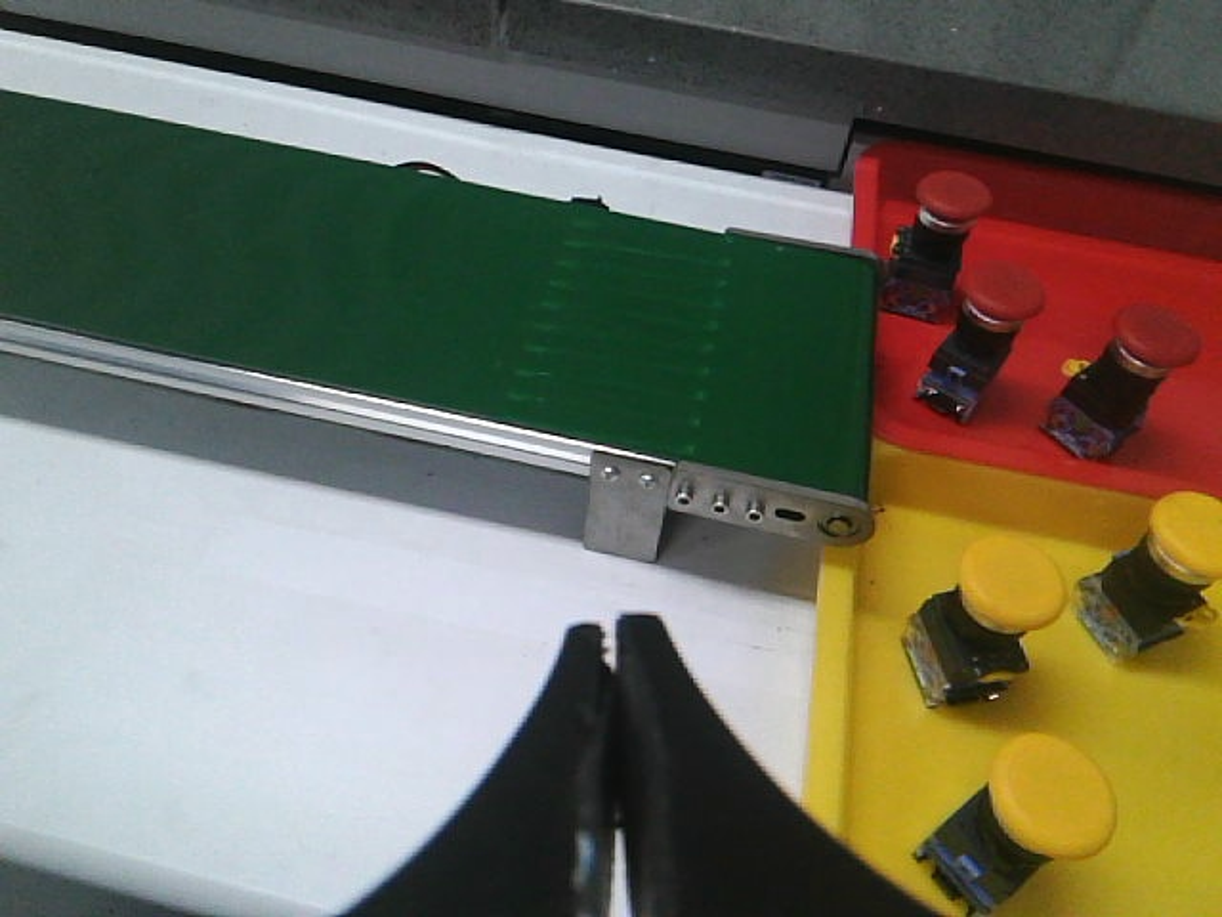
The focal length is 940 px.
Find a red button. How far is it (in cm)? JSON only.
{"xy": [1152, 333], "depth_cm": 42.0}
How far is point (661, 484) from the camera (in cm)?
37.5
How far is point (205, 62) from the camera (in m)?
0.654
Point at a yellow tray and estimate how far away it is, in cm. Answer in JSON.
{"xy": [892, 765], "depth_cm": 36.7}
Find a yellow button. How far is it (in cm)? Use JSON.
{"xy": [1012, 587], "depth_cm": 33.2}
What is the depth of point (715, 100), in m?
0.586
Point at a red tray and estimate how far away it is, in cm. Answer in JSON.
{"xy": [1110, 243], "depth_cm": 58.9}
